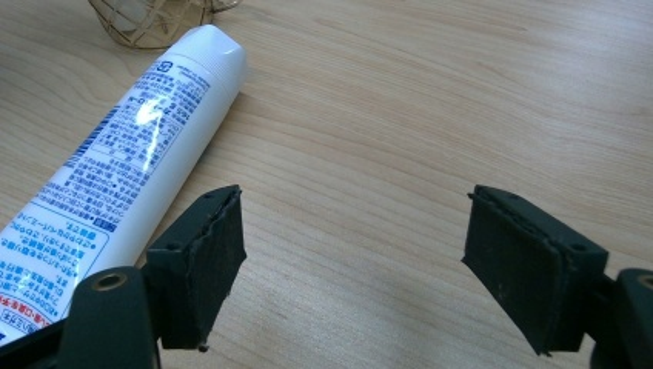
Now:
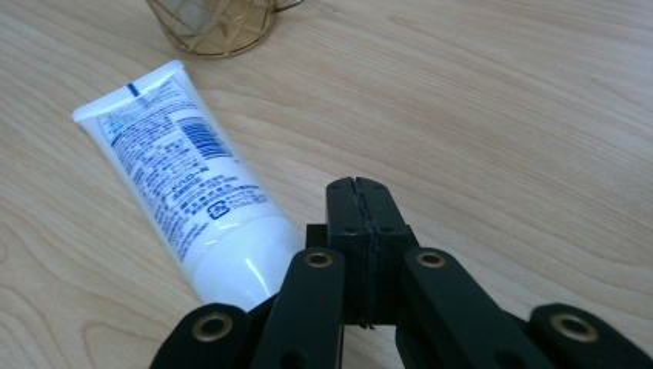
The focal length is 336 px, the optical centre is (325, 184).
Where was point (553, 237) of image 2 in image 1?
[452, 176]
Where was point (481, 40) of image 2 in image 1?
[391, 36]
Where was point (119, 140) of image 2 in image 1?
moved
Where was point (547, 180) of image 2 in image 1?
[446, 135]
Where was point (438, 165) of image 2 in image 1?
[358, 129]
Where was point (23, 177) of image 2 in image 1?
out of view
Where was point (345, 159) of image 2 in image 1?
[278, 128]
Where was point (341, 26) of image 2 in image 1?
[273, 26]
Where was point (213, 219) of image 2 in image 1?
moved
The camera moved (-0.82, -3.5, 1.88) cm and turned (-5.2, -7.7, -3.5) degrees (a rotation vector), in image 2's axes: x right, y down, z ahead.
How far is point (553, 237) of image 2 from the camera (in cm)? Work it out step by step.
Match in image 1: (452, 176)
Lens distortion: small
Corrected for the turn = (452, 176) rotated by (5.2, 7.7, 3.5) degrees = (509, 154)
Parallax in y = 154 - 237 = -83 px
Pixels from centre = 154 - 184 = -30 px
Depth = (focal length * move down - pixels from centre * move ahead) / parallax = (336 * (-3.5) - (-30) * 1.88) / (-83) = (-1176 - (-56.4)) / (-83) = -1119.6 / (-83) = 13.5 cm
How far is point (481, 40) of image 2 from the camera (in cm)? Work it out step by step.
Match in image 1: (391, 36)
Lens distortion: small
Corrected for the turn = (391, 36) rotated by (5.2, 7.7, 3.5) degrees = (455, -3)
Parallax in y = -3 - 40 = -43 px
Pixels from centre = -3 - 184 = -187 px
Depth = (focal length * move down - pixels from centre * move ahead) / parallax = (336 * (-3.5) - (-187) * 1.88) / (-43) = (-1176 - (-351.56)) / (-43) = -824.44 / (-43) = 19.2 cm
